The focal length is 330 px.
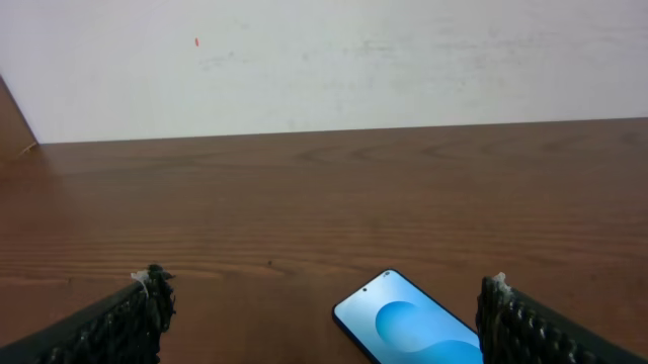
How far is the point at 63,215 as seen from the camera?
419mm

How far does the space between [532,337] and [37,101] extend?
0.781 meters

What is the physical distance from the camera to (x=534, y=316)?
74mm

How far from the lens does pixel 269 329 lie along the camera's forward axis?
0.269 metres

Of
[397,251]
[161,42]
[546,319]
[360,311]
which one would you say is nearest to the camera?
[546,319]

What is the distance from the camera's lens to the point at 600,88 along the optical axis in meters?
0.578

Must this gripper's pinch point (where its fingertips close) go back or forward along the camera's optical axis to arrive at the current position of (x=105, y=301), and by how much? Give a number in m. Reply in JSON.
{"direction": "back", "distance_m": 0.020}

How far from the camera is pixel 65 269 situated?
335 mm

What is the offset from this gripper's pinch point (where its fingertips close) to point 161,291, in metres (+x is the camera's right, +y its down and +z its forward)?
(-0.048, -0.002, 0.001)

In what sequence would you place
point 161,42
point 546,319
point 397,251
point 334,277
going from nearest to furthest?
point 546,319
point 334,277
point 397,251
point 161,42

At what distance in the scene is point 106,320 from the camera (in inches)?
2.83

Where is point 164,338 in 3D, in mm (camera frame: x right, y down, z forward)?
(-132, 127, 265)

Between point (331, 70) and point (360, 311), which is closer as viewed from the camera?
point (360, 311)

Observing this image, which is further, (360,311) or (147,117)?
(147,117)

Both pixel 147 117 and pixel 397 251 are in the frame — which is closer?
pixel 397 251

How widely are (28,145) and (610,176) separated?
963 millimetres

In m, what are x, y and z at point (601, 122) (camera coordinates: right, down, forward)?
(0.503, -0.109, 0.595)

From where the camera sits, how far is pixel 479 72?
22.05 inches

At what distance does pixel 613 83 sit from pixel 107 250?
0.814 m

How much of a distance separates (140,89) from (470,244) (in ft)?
1.887

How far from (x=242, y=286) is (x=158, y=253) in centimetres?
11.3

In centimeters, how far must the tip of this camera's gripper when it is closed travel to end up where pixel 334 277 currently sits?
22.4

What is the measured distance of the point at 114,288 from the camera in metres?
0.311

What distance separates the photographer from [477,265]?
31.7cm

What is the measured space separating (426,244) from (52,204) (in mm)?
488

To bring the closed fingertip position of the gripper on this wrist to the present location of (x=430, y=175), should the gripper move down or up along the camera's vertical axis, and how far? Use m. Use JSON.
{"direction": "up", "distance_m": 0.043}

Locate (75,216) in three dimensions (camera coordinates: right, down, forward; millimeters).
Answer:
(-321, 44, 415)
